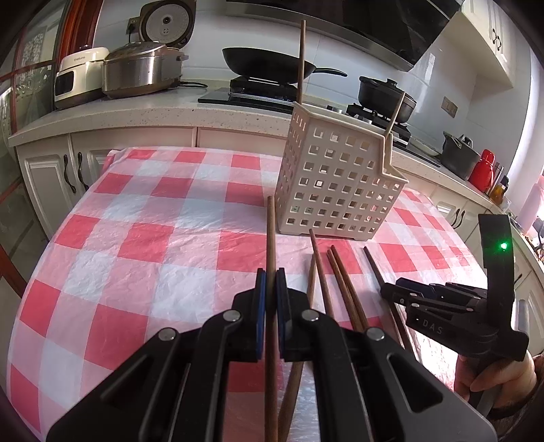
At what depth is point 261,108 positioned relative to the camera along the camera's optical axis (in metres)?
0.43

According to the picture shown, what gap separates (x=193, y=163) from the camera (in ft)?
1.18

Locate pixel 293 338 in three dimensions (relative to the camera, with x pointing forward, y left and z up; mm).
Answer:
(70, -9, -43)

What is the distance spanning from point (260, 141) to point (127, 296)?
1.245 ft

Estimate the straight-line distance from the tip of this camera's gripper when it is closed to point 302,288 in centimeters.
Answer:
8.5

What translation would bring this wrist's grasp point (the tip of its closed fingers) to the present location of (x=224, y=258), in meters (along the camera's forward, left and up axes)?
(0.083, 0.049, -0.002)

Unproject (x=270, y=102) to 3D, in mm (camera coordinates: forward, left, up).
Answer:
(529, 1, 344)

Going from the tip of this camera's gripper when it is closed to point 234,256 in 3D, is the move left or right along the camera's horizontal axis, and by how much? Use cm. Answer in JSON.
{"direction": "left", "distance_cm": 3.9}

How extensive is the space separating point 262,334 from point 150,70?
28.66 inches

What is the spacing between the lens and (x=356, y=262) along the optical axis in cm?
24.7

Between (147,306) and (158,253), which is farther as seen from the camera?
(158,253)

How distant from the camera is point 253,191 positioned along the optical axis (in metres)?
0.33

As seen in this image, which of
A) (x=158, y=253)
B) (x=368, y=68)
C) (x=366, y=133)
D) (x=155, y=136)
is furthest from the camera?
(x=368, y=68)

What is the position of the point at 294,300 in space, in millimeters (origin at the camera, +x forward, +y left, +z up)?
(92, -11, -35)

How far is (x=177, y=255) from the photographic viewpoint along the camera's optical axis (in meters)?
0.20

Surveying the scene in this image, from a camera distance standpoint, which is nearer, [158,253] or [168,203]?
[158,253]

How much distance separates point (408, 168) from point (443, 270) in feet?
1.04

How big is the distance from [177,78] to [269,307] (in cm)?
85.2

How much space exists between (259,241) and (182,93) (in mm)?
579

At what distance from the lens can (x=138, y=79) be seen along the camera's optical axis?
16.86 inches

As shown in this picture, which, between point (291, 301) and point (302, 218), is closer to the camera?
point (291, 301)

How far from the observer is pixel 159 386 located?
1.65 inches

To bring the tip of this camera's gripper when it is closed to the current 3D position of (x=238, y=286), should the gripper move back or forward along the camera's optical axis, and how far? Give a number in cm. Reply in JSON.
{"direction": "forward", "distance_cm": 6.1}

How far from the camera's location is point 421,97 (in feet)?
2.76

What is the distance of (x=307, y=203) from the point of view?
231 mm

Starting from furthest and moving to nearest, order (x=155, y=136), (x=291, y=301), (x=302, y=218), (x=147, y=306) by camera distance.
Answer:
(x=155, y=136), (x=302, y=218), (x=147, y=306), (x=291, y=301)

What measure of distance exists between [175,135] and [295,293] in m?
0.43
